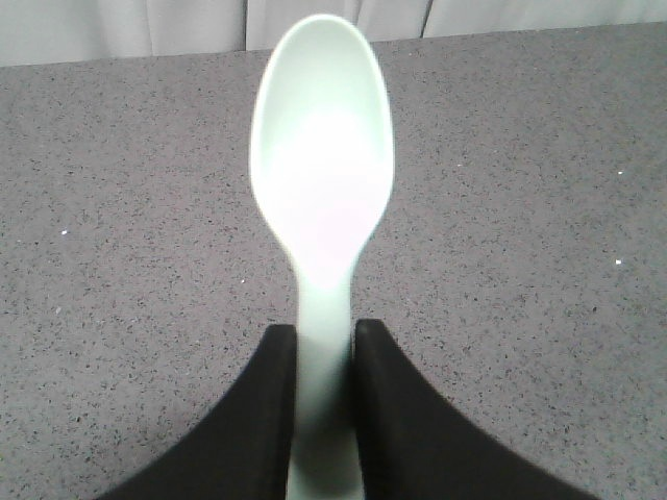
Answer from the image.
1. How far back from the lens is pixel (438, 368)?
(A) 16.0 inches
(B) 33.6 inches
A
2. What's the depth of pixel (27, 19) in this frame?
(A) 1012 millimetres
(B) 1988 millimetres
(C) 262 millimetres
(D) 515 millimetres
D
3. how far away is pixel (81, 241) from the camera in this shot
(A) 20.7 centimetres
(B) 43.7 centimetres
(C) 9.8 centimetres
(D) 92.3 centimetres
B
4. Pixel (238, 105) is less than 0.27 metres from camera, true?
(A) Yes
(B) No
B
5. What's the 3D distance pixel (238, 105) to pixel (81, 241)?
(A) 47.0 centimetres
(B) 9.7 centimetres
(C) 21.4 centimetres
C
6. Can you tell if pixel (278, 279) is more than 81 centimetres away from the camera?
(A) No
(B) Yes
A
